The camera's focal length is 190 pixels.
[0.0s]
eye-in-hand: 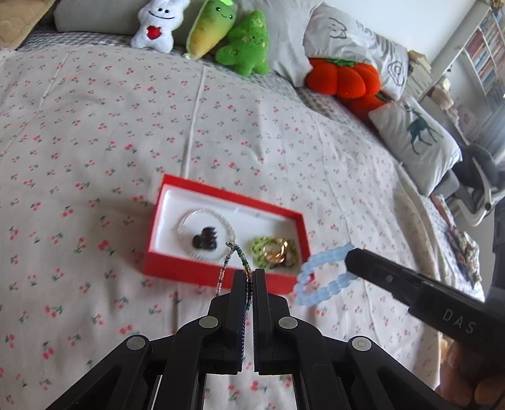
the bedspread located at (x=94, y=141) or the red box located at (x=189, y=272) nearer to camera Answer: The red box
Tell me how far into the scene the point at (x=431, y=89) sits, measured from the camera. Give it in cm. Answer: 102.6 cm
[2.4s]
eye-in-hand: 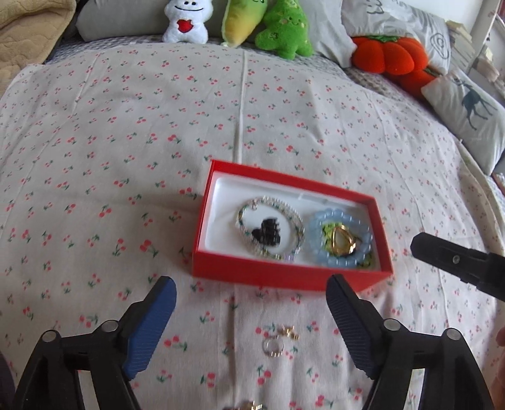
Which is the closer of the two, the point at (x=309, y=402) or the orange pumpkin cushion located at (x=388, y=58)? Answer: The point at (x=309, y=402)
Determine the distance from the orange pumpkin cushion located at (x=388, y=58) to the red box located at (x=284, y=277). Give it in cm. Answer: 83.0 cm
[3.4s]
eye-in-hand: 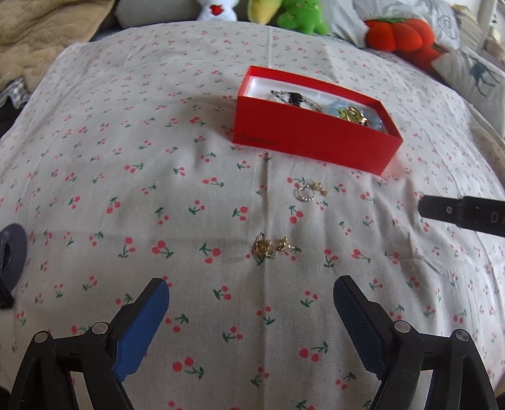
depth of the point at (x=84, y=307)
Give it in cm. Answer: 12.2 cm
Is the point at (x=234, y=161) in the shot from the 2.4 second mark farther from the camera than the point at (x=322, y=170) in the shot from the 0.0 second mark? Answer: No
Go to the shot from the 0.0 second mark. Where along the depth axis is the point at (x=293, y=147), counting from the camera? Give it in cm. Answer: 47.1 cm
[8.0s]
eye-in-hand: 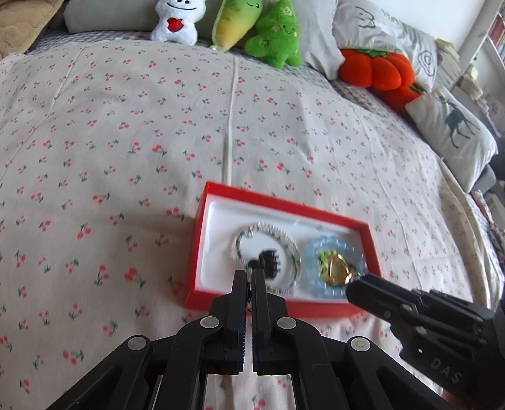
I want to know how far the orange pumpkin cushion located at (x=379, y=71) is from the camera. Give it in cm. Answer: 61.3 cm
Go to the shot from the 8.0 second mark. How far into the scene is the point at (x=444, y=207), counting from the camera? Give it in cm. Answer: 44.2 cm
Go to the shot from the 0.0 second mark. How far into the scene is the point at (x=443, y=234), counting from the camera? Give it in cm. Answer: 54.4 cm
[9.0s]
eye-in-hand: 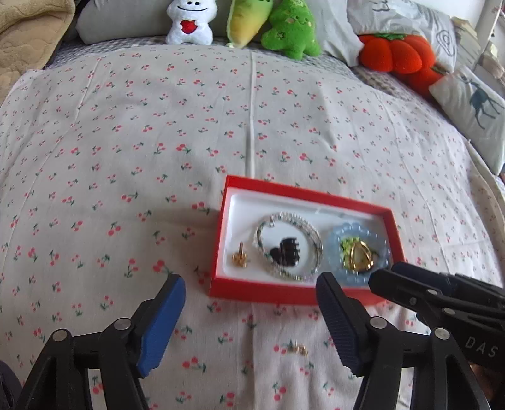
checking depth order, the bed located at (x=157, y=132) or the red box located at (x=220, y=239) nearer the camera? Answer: The red box
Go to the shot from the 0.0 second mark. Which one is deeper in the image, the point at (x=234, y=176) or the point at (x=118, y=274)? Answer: The point at (x=234, y=176)
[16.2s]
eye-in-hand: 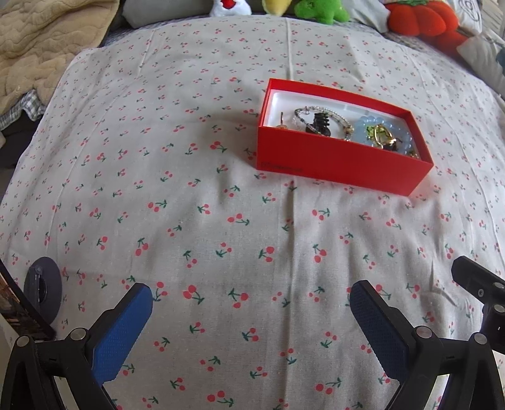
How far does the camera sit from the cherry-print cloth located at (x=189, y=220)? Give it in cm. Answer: 20.3 cm
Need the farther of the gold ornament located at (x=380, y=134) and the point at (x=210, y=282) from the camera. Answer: The gold ornament located at (x=380, y=134)
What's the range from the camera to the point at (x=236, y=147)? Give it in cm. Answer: 24.6 cm
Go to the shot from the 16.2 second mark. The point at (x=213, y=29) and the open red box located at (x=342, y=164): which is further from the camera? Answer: The point at (x=213, y=29)
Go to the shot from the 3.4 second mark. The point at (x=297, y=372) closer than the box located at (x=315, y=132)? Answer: Yes
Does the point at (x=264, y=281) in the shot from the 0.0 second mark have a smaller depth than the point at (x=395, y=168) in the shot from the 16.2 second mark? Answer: Yes
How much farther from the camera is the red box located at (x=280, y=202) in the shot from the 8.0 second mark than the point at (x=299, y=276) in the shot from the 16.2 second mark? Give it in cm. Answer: 3.0 cm
